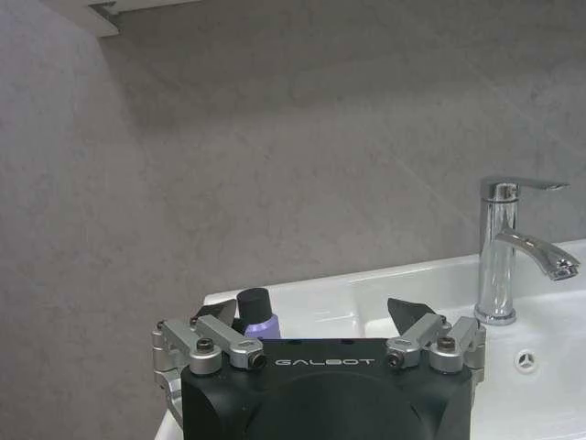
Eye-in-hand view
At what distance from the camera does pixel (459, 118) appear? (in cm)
49.6
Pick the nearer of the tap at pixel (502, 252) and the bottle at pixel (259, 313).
bottle
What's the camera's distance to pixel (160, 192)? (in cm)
50.6
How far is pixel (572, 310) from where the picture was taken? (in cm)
48.2
